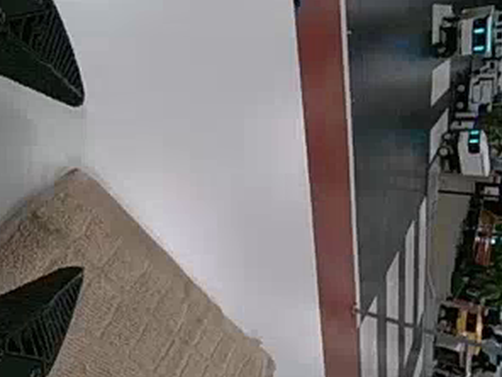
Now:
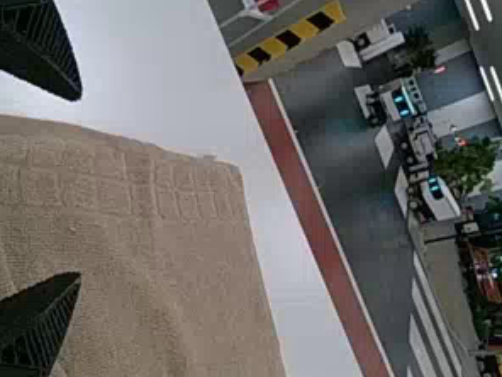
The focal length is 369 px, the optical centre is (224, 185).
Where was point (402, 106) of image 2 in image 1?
[479, 40]
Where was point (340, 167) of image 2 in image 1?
[382, 88]
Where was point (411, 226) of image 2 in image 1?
[432, 172]
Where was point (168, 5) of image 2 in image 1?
out of view
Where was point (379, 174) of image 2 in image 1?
[421, 109]
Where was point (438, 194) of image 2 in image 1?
[474, 148]
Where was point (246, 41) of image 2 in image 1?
out of view
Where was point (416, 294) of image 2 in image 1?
[410, 235]
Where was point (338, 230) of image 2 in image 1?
[356, 152]
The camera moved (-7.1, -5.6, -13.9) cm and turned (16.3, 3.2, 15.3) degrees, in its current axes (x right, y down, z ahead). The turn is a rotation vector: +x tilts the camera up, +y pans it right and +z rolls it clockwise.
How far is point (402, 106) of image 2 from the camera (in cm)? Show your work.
In image 1: (479, 40)
Lens distortion: small
Without the rotation = (479, 40) rotated by (-16.3, -3.2, -15.3) degrees = (402, 102)
Parallax in y = 102 − 106 = -4 px, too small to triangulate
Depth ≈ 620.8 cm
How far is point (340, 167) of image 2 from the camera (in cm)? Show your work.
In image 1: (382, 88)
Lens distortion: small
Without the rotation = (382, 88) rotated by (-16.3, -3.2, -15.3) degrees = (336, 162)
Parallax in y = 162 − 167 = -5 px, too small to triangulate
Depth ≈ 390.3 cm
